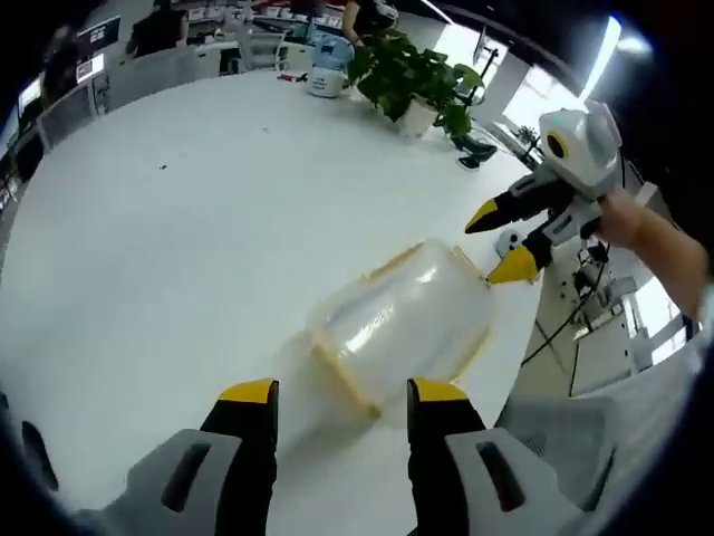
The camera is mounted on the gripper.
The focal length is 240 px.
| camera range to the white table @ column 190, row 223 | 0.23 metres. |
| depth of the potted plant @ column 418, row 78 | 0.40 metres. |
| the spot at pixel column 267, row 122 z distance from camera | 0.39 metres. |
